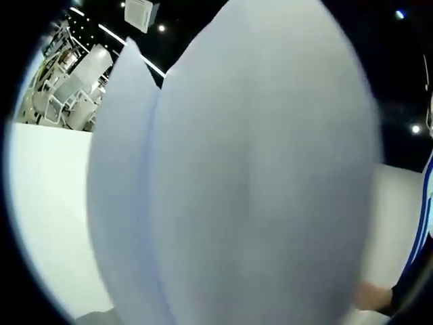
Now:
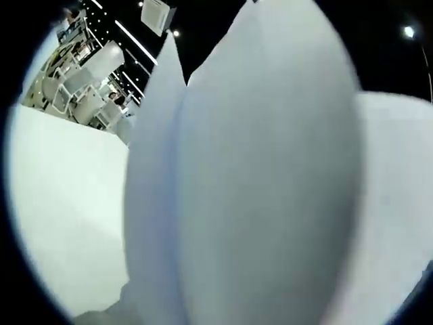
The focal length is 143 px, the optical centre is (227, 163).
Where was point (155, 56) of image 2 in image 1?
[143, 53]
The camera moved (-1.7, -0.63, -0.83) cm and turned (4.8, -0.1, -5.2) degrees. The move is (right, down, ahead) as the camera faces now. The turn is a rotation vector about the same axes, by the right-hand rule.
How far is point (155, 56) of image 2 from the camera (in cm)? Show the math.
Same point in image 1: (143, 53)
Lens distortion: too large to triangulate
Estimated depth ≈ 280.8 cm
